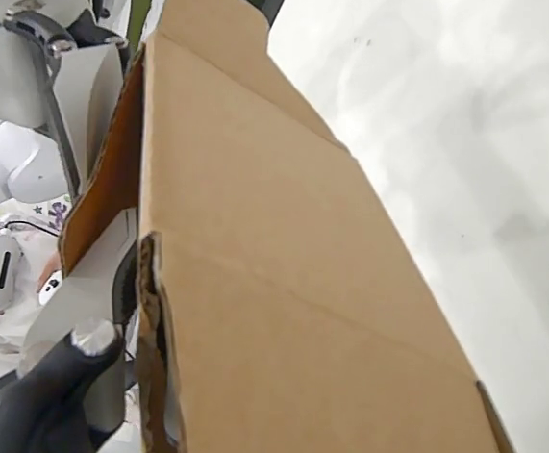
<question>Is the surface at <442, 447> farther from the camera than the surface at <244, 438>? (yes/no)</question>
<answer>yes</answer>
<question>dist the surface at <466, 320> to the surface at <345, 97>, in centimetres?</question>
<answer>21.1 centimeters</answer>
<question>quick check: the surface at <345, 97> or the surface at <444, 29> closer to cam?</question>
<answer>the surface at <444, 29></answer>
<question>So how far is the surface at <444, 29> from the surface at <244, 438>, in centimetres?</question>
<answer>30.5 centimeters</answer>
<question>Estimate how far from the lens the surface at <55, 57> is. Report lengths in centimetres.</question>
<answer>13.1 centimeters</answer>
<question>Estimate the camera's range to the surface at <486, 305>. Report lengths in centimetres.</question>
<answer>24.6 centimeters</answer>
